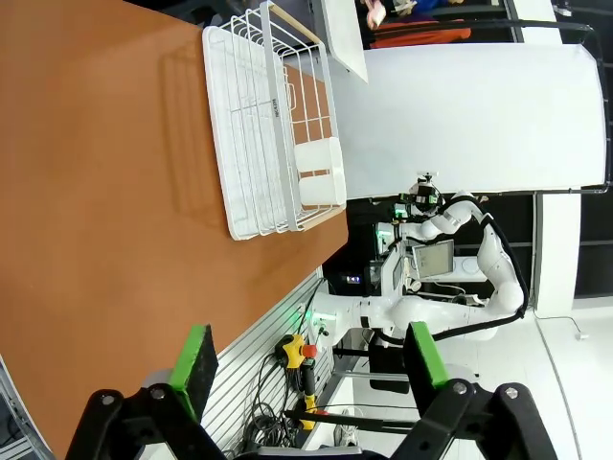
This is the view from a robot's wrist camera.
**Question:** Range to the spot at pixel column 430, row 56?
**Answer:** About 168 centimeters.

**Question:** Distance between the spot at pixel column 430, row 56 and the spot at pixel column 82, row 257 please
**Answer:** I get 193 centimeters.

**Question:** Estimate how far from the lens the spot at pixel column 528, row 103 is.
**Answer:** 156 centimeters from the camera.

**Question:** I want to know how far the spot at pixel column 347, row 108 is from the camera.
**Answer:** 190 centimeters, roughly.

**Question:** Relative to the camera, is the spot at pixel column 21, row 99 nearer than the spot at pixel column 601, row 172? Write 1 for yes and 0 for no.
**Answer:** 1

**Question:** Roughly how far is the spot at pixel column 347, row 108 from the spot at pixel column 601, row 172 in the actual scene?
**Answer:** It's about 159 centimeters.

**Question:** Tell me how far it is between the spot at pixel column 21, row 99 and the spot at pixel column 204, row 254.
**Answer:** Best guess: 38 centimeters.

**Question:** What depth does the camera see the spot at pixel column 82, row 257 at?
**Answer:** About 35 centimeters.

